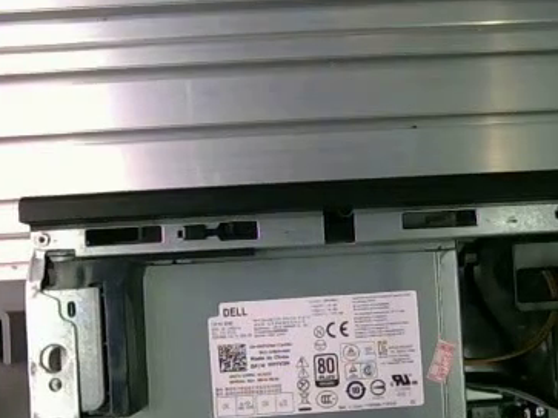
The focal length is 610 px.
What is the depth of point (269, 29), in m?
0.385
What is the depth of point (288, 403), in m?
0.223
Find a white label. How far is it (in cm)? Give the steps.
Location: (340, 352)
Edges: (211, 362), (419, 348)
Span in pixels = √((419 − 211)² + (362 − 348)²) = 208 px
Actual span ≈ 7.6 cm
Distance = focal length × actual span ÷ span in pixels = 610 × 7.6 ÷ 208 = 22.3 cm
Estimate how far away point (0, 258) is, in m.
0.379
